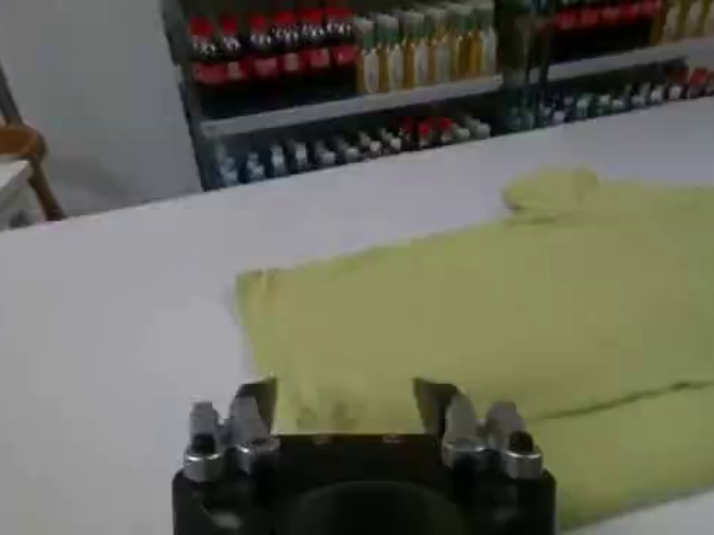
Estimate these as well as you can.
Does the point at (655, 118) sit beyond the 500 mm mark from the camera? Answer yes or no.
yes
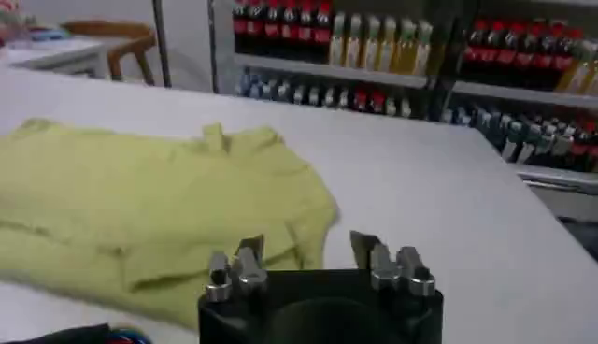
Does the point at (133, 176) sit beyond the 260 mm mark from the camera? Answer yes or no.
yes
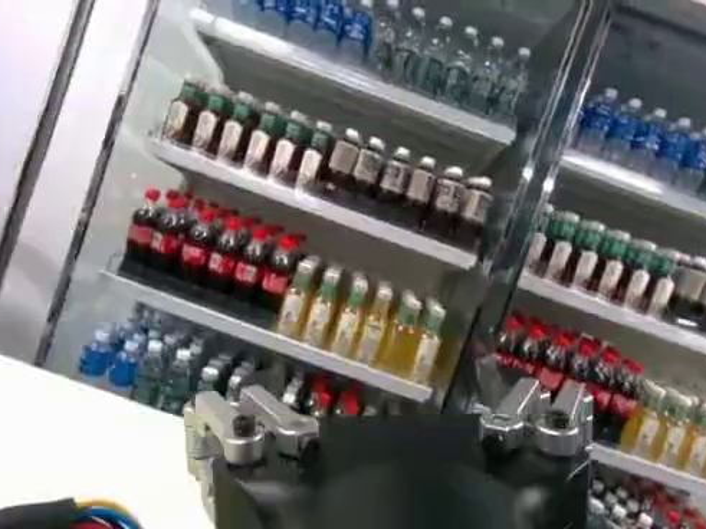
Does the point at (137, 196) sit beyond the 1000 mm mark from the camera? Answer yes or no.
yes
